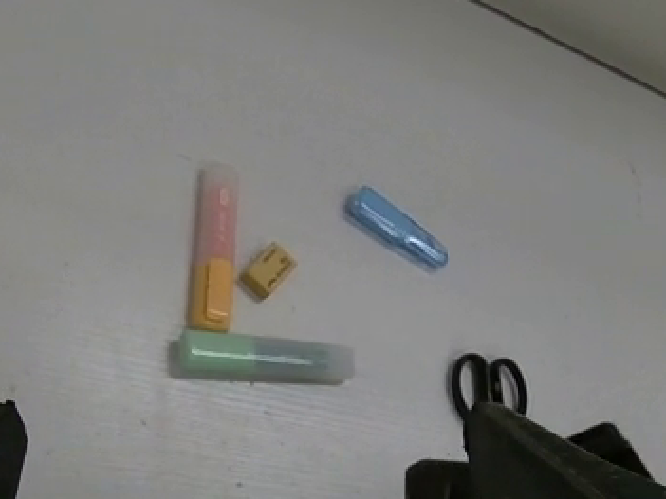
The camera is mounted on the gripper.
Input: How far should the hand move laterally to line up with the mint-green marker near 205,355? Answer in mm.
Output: left by 32
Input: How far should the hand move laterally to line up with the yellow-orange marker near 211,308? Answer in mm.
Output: left by 30
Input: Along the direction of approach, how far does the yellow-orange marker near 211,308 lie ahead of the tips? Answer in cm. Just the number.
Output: 21.0
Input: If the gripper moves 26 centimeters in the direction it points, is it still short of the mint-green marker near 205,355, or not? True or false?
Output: False.
